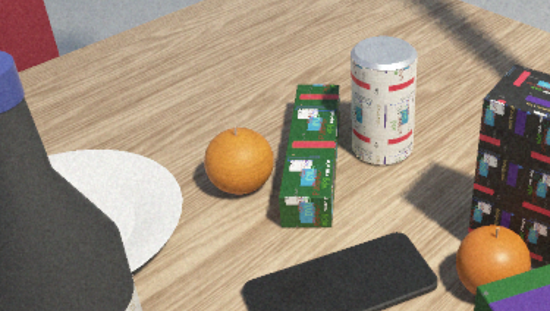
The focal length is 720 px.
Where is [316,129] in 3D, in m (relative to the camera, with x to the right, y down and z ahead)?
(0.043, -0.027, 0.745)

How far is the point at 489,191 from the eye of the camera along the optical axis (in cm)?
59.2

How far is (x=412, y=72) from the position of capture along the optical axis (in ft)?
2.269

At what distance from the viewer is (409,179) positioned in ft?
2.385

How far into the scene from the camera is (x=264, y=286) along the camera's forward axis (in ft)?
2.027

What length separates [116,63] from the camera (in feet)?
3.148

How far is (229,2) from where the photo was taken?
1.090m

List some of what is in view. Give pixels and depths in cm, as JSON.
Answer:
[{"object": "box", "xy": [311, 159], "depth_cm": 70.5}, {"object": "bottle", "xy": [47, 272], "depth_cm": 38.0}]

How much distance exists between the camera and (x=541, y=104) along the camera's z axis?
53.1 centimetres

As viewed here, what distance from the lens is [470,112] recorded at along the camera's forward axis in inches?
32.14
